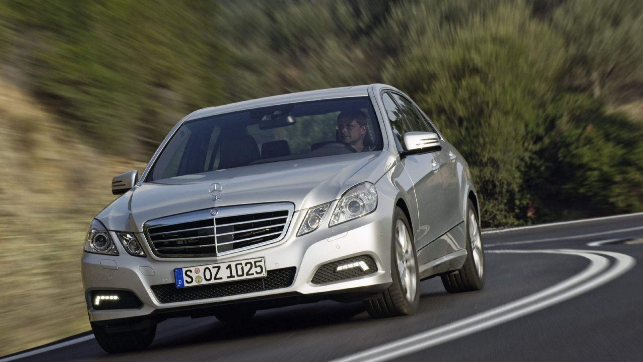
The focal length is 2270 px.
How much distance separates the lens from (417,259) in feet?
51.0

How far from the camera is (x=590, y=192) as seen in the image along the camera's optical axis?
258ft

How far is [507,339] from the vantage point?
1252cm

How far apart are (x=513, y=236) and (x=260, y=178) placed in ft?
99.2

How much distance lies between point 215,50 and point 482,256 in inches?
767

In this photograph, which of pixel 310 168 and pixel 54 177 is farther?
pixel 54 177

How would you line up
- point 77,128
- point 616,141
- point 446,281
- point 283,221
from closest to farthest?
point 283,221, point 446,281, point 77,128, point 616,141

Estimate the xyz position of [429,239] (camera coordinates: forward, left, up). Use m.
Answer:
(16.42, -0.78, -0.42)

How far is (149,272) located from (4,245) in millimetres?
6632

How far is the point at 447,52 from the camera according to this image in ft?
260

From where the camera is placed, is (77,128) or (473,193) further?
(77,128)

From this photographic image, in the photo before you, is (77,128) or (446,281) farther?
(77,128)

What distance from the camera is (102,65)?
1184 inches

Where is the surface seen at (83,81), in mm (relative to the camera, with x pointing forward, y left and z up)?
(29078, 3048, 1270)

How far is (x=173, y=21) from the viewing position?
3550 cm

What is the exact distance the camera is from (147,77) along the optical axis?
33656mm

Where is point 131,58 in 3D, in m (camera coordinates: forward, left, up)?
(32.44, 2.71, 1.75)

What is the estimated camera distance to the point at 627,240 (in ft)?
106

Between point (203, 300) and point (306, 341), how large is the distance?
2.23ft

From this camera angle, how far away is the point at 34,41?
2780 centimetres

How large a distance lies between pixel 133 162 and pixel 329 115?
14.9 m

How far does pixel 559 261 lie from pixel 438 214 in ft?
26.3

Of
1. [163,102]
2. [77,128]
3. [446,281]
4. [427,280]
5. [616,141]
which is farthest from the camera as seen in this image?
[616,141]
